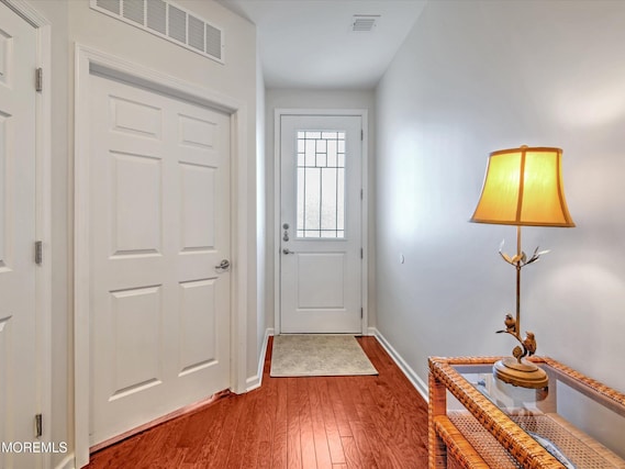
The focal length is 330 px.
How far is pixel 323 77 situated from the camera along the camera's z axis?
3.37m

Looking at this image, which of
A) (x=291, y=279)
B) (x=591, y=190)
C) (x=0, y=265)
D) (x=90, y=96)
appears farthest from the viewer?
(x=291, y=279)

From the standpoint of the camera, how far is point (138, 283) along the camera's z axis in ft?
6.13

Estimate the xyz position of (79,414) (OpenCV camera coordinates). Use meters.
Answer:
(-1.12, 0.86, 1.58)

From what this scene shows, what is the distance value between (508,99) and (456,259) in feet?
2.74

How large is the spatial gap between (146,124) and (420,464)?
2289 mm

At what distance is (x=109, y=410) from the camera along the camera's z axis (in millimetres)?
1753

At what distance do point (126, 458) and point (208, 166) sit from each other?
1.68 meters

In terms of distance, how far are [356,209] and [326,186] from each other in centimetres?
41

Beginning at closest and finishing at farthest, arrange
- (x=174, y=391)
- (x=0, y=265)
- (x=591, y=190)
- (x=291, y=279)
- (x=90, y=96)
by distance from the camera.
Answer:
(x=591, y=190), (x=0, y=265), (x=90, y=96), (x=174, y=391), (x=291, y=279)

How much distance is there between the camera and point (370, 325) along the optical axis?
368 cm

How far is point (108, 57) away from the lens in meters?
1.67

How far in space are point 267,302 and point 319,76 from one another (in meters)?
2.40

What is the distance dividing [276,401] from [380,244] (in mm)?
1853

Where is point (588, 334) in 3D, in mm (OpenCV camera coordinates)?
(852, 309, 1040)

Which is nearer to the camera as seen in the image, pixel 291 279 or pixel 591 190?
pixel 591 190

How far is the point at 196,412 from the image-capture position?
207cm

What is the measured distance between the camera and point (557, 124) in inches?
45.6

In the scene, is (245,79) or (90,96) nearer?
(90,96)

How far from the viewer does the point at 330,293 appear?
3663 mm

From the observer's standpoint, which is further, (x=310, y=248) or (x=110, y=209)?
(x=310, y=248)

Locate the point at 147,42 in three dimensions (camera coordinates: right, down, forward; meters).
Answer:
(-0.92, -1.07, 1.84)

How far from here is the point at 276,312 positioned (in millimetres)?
3611
